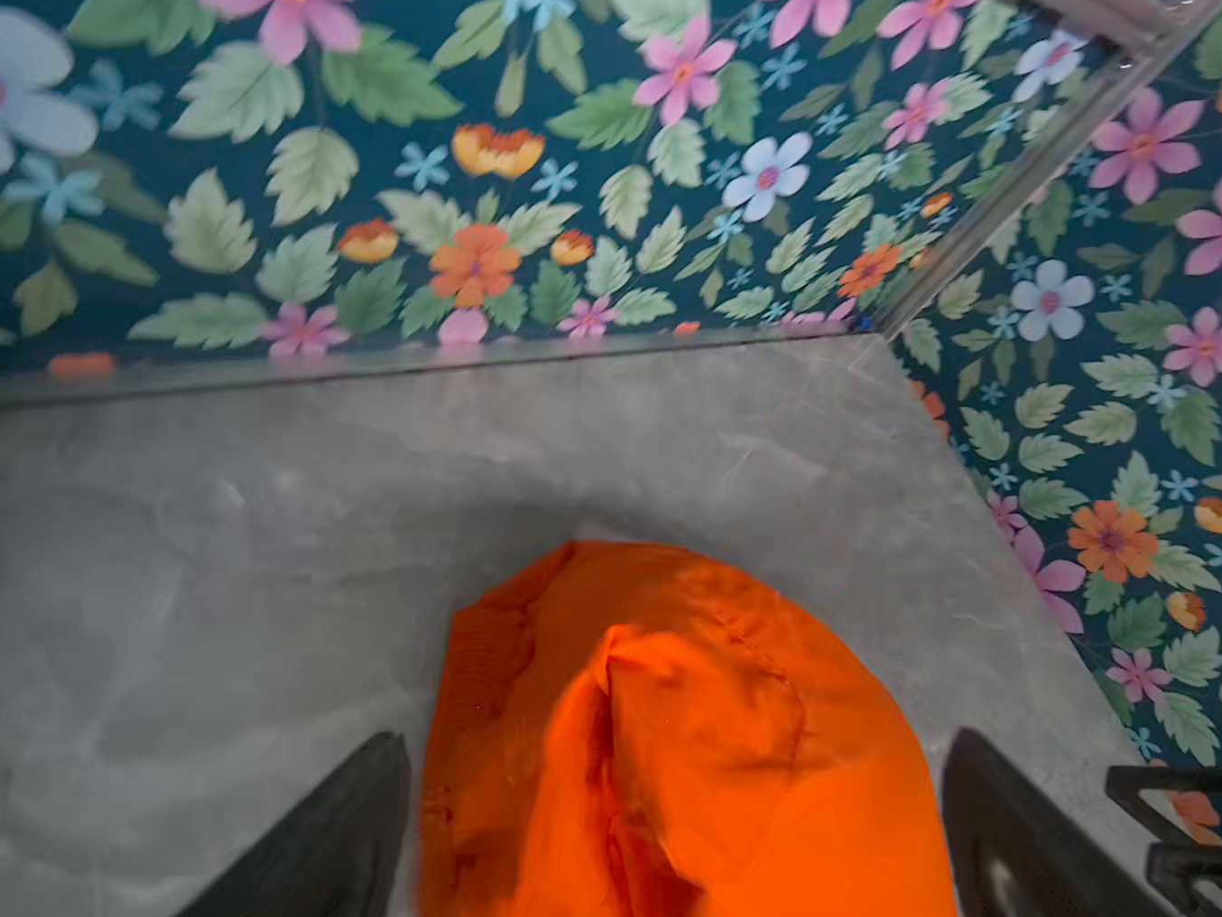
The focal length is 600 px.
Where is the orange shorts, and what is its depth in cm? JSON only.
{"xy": [652, 814], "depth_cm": 23.9}
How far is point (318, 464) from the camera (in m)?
0.43
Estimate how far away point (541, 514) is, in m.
0.48
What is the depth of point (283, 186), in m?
0.38
